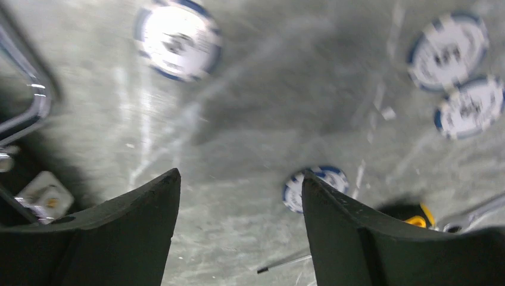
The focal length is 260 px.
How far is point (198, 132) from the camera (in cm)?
16.2
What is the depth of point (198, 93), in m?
0.147
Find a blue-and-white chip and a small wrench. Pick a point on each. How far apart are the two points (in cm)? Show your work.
Blue-and-white chip: pixel (177, 34), depth ≈ 12.9 cm
Small wrench: pixel (457, 223), depth ≈ 21.4 cm
Offset in the image plane ≈ 24.3 cm
Depth offset = 21.4 − 12.9 = 8.5 cm
Distance = √(offset in the image plane² + depth offset²) = √(24.3² + 8.5²) = 25.7 cm
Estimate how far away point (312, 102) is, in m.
0.153
